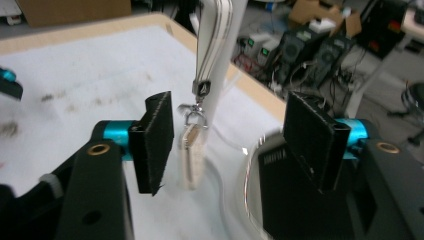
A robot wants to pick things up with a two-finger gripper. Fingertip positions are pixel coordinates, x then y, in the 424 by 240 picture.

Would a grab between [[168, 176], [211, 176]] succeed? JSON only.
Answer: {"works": false, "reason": "slips"}

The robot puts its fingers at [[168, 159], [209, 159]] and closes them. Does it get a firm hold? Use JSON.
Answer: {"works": true}

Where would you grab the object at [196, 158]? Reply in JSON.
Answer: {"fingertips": [[167, 151], [212, 160]]}

